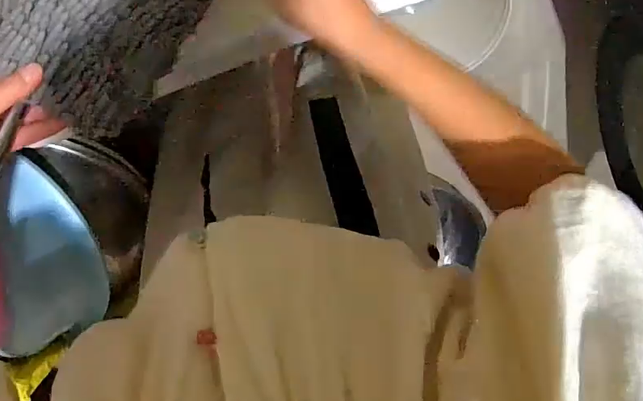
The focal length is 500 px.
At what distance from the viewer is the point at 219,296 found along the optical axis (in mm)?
266

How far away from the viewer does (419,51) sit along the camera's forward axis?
0.361m

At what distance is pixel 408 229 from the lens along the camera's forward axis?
1.871 feet

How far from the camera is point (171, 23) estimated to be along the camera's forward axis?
0.388m

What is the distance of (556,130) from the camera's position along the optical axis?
4.587ft

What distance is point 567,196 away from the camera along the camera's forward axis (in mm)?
252

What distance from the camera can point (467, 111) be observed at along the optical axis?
35.4 cm

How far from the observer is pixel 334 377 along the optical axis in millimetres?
229

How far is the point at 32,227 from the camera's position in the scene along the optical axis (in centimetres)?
52.1
